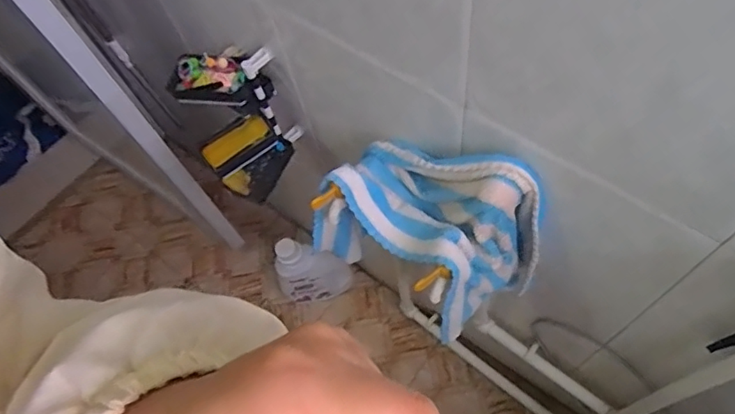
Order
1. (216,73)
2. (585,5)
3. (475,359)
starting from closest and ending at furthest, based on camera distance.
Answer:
(585,5), (216,73), (475,359)

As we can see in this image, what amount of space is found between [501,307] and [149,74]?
0.966 m

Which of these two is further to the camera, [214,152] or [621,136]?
[214,152]

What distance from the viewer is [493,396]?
1.222 meters

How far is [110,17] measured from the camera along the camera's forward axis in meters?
1.185

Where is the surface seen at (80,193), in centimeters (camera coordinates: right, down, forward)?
(-79.7, -3.3, 159.3)

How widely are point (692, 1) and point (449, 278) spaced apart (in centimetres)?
37.3

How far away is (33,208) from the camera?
1716 millimetres

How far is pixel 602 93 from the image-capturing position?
0.434m

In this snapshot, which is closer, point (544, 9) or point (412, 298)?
point (544, 9)

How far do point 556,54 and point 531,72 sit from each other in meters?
0.037

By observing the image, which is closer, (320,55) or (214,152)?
(320,55)

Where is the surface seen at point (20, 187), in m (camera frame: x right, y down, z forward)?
(-1.015, -0.053, 1.698)

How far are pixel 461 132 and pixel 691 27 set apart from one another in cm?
29.7

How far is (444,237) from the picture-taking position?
0.613 metres

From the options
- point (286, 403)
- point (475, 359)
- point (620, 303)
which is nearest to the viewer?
point (286, 403)

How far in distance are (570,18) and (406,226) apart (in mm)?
350

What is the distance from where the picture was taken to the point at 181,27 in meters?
1.163

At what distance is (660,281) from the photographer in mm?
580

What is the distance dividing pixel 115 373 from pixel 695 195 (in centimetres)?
45.7

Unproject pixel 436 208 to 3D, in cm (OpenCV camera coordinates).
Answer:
(9.2, 0.2, 67.4)

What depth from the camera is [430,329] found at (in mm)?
1283

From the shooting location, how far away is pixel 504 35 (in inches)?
18.35
